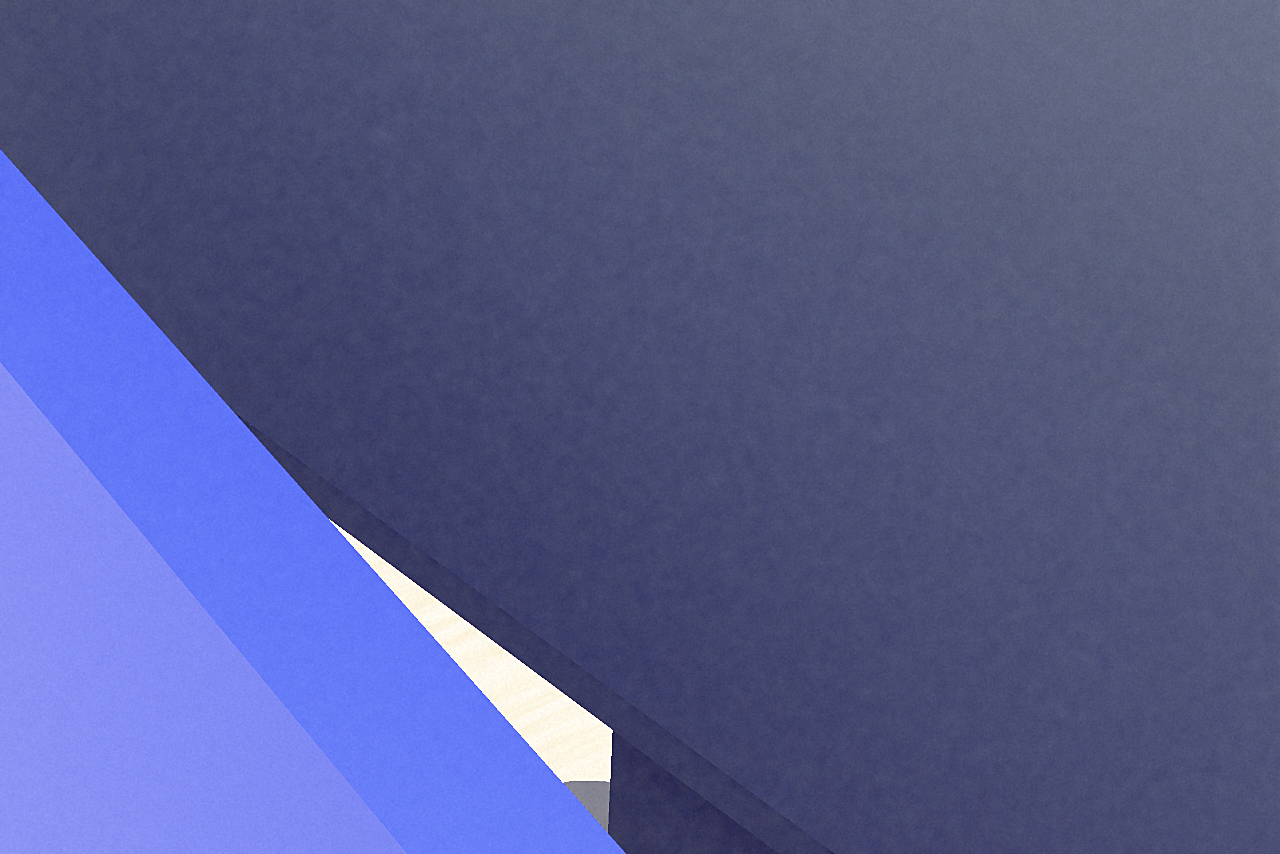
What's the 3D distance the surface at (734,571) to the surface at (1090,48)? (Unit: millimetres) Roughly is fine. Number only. 153
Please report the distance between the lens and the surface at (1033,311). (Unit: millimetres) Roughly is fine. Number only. 533
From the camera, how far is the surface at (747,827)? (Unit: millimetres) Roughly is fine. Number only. 656
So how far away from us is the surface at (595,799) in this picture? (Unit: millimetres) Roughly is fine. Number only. 845
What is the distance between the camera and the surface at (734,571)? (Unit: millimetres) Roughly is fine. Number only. 621
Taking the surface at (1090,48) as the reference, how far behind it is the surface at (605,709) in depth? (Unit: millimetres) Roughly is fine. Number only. 175
